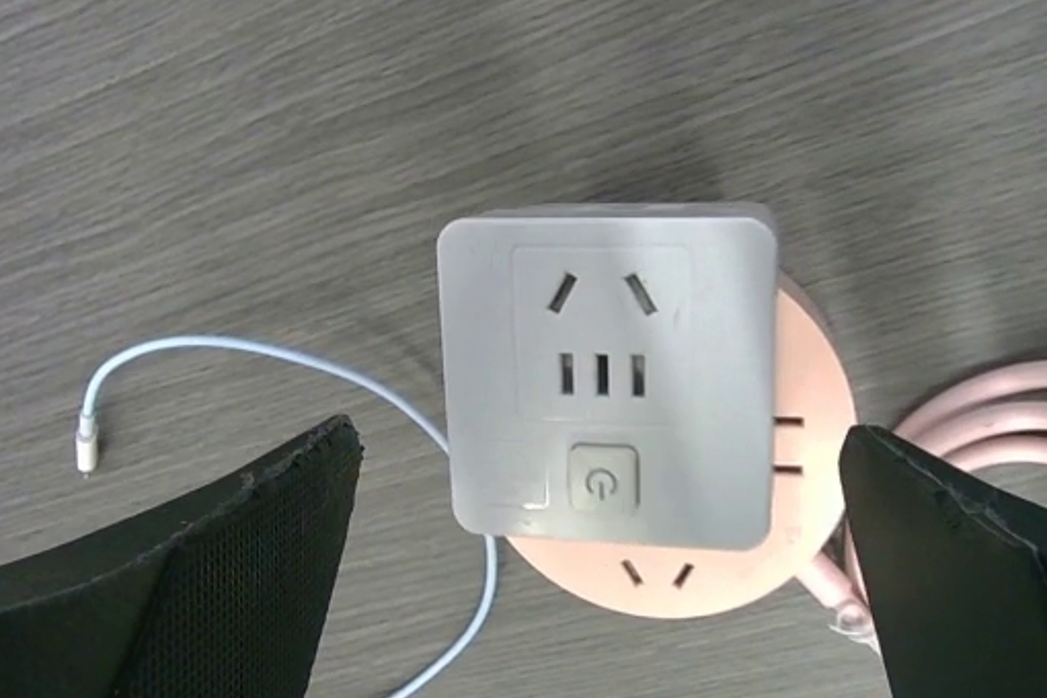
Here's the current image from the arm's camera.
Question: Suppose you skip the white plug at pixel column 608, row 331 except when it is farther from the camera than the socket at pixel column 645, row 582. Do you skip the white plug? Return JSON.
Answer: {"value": "yes"}

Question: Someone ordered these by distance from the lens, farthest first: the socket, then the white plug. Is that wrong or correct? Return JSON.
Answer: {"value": "correct"}

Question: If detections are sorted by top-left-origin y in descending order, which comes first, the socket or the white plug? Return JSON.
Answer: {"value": "the socket"}

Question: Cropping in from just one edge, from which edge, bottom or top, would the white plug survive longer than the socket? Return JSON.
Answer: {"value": "bottom"}

